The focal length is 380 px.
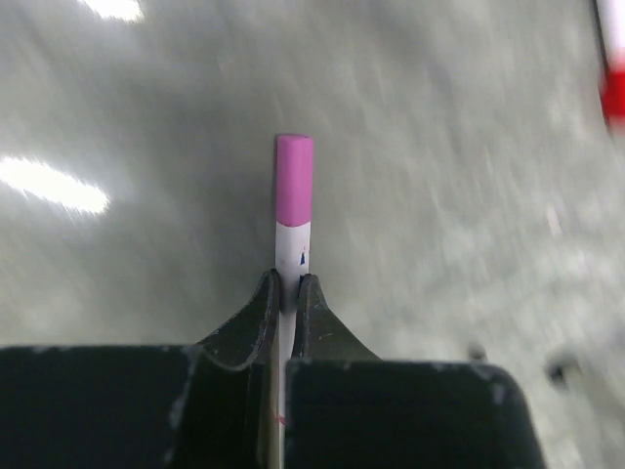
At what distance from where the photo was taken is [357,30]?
13.1 cm

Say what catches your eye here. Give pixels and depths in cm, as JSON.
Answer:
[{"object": "pen", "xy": [292, 249], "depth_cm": 13.9}]

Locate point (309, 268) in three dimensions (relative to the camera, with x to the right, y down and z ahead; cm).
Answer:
(-0.1, 1.3, 16.2)

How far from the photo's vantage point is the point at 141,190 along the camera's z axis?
12.8 centimetres

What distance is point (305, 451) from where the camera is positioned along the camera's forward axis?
0.094ft

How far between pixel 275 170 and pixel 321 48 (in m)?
0.044

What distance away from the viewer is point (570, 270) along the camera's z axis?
8.72 inches

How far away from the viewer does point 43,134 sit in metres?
0.113

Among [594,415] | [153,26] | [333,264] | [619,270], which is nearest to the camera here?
[153,26]

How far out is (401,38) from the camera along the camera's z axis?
0.137 metres

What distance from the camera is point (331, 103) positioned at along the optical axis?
0.138 m

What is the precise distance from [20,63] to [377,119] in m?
0.114

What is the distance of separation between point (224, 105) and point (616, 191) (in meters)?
0.214

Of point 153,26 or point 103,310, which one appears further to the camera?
point 103,310

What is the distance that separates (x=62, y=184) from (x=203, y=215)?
0.045 m

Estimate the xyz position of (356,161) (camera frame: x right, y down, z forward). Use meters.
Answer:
(0.018, -0.029, 0.150)

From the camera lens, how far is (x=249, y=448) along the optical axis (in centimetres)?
6.4
